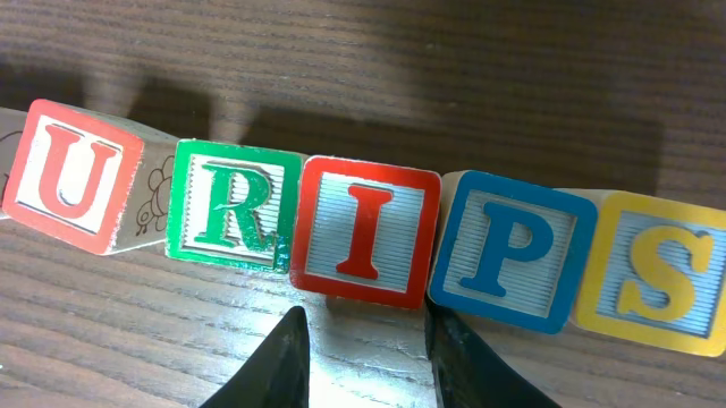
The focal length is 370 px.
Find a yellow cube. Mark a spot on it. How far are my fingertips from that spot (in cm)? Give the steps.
Where the fingertips would meet: at (358, 337), depth ≈ 9.5 cm
Yellow cube: at (651, 299), depth ≈ 7.5 cm
Forward = object depth − fingertip depth = 7.5 − 9.5 = -2.0 cm
Right of the fingertips ≈ 6.0 cm
Down from the fingertips ≈ -1.5 cm
Distance = √(forward² + right² + down²) = √((-2.0)² + 6.0² + (-1.5)²) = 6.5 cm
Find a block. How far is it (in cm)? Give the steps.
Location: (369, 202)
Edges: (354, 299), (375, 163)
Size in the image = √((375 − 354)² + (299 − 163)²) = 138 px
Physical size ≈ 3.0 cm
Distance from the camera = focal length × physical size / size in the image = 370 × 3.0 / 138 = 8.0 cm
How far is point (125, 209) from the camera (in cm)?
8.6
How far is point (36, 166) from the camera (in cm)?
8.7
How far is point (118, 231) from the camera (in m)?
0.087
